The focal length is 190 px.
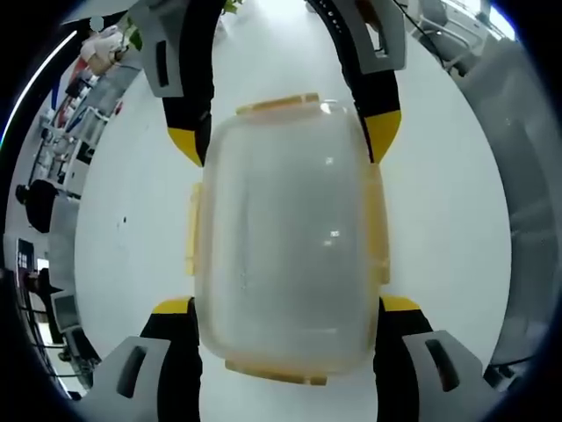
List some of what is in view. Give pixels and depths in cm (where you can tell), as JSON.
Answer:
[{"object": "white table", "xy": [439, 202], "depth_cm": 13.6}, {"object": "yellow latches", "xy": [379, 233], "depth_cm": 14.5}, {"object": "clear plastic food container", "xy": [286, 233]}]

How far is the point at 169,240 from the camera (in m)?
0.202

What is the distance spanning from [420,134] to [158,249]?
0.351 meters

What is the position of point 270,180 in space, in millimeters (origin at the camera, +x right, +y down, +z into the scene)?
(-15, -29, 173)

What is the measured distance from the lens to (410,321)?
63 mm

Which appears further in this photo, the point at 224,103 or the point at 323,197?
the point at 224,103

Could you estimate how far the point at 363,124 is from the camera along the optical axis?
8.9cm

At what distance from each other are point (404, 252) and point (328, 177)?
9.7 cm

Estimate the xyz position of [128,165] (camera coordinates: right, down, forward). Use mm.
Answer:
(-334, -98, 282)

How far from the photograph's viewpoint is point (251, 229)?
167 millimetres

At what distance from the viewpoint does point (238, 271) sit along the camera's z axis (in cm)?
16.2

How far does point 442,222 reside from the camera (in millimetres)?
131

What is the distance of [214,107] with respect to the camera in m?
0.237

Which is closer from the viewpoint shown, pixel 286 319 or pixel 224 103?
pixel 286 319

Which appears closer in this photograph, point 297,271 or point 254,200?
point 297,271

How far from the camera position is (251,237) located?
165 millimetres

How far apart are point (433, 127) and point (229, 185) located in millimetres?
245

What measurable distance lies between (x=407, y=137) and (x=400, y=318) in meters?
0.176
